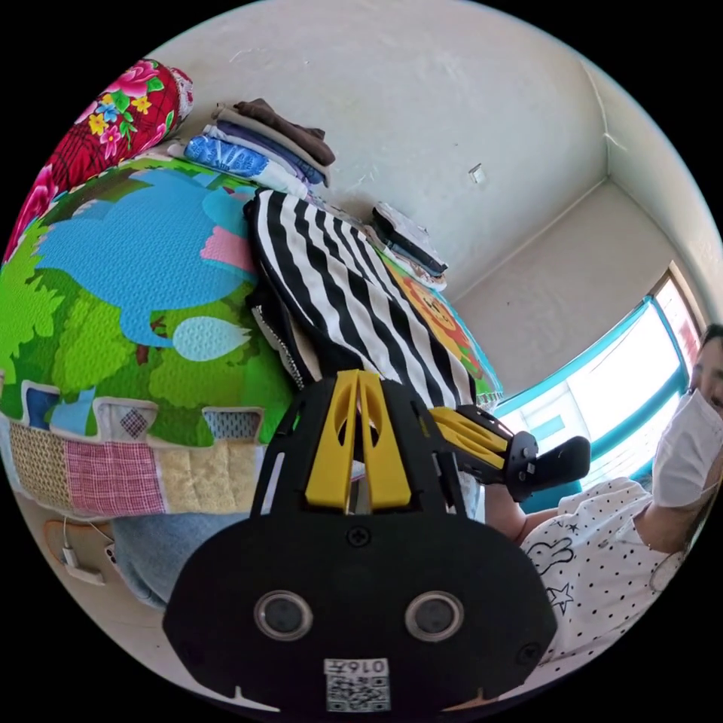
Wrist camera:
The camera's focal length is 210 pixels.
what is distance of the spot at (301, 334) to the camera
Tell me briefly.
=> The camera is 194 millimetres from the spot at (301, 334).
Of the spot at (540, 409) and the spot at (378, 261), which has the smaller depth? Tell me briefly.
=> That's the spot at (378, 261).
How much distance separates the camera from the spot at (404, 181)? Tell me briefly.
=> Approximately 846 millimetres.
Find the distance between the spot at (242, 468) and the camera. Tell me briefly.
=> 149 millimetres or so.
